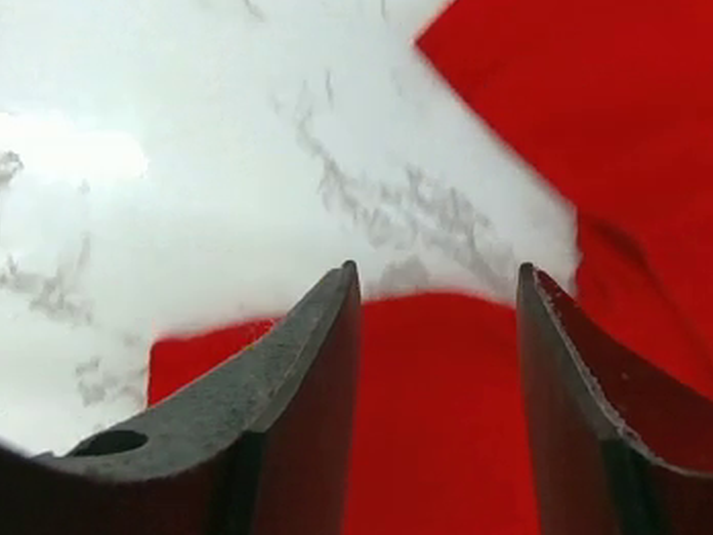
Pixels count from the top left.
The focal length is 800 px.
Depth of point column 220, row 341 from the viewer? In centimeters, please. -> 22.5 centimeters
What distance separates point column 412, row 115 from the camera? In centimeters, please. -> 21.8 centimeters
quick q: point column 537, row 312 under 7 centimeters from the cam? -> no
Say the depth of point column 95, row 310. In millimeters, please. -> 219 millimeters
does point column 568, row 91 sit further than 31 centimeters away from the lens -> no
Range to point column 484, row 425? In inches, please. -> 9.8 inches
